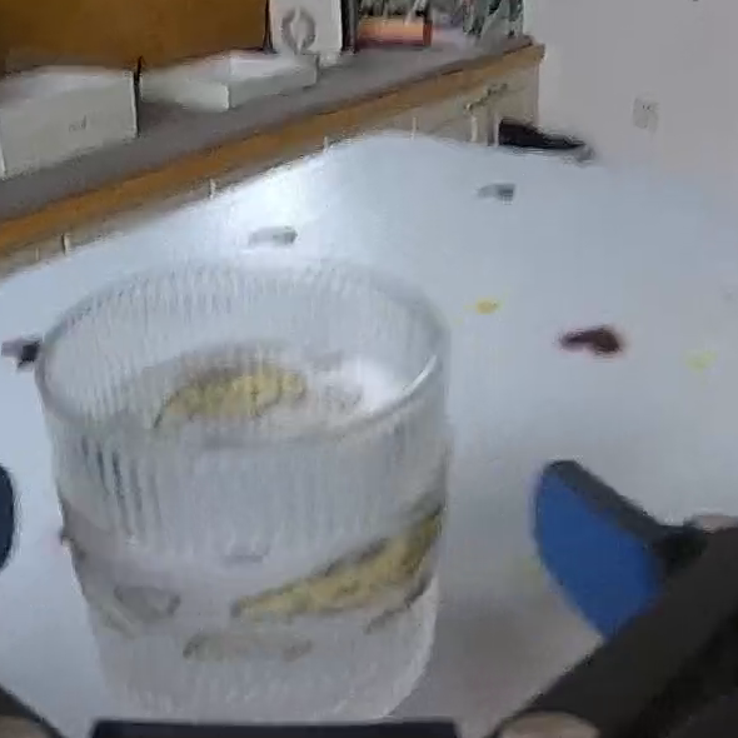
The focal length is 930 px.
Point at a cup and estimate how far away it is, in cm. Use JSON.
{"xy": [252, 477], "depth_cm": 13.6}
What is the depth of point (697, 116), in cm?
240.5
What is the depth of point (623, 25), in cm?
247.0
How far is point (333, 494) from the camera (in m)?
0.139
